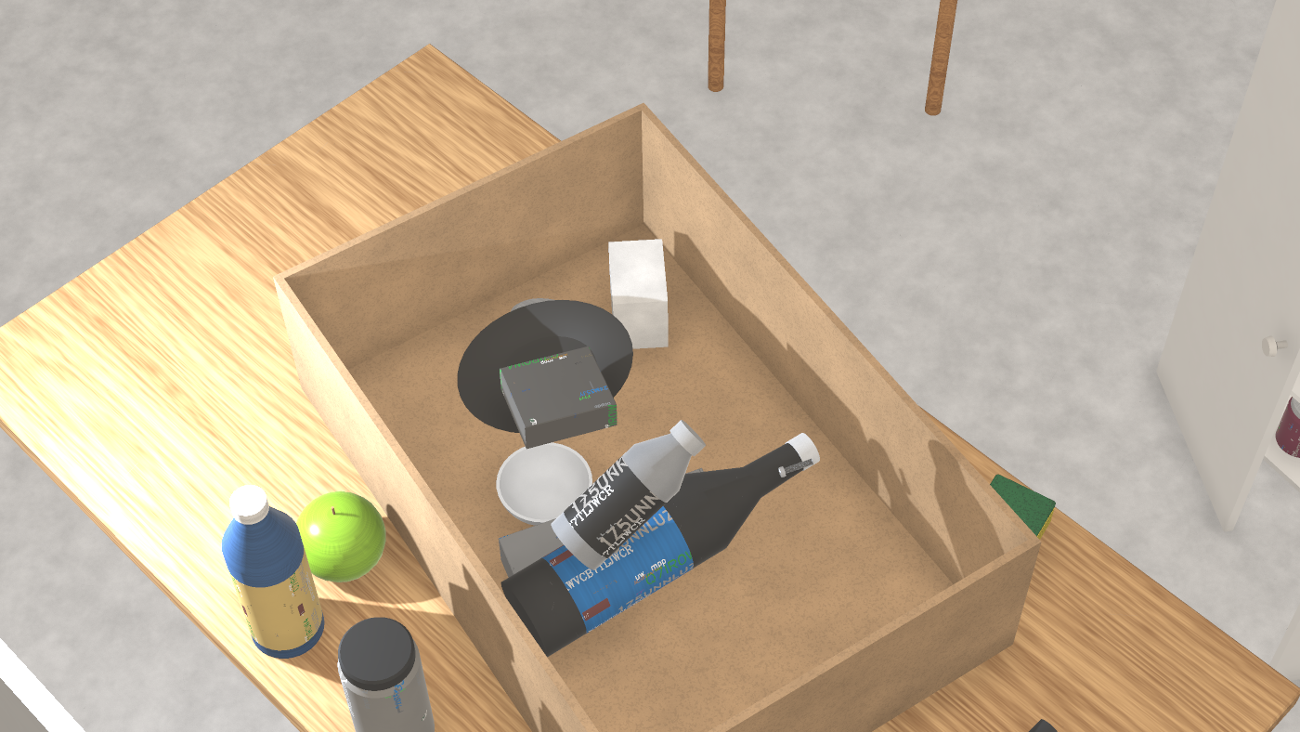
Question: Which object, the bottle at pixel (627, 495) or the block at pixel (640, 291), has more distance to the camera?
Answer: block

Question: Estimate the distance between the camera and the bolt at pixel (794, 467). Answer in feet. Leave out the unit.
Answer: 5.7

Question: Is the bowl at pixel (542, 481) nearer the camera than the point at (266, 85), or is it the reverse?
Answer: bowl at pixel (542, 481)

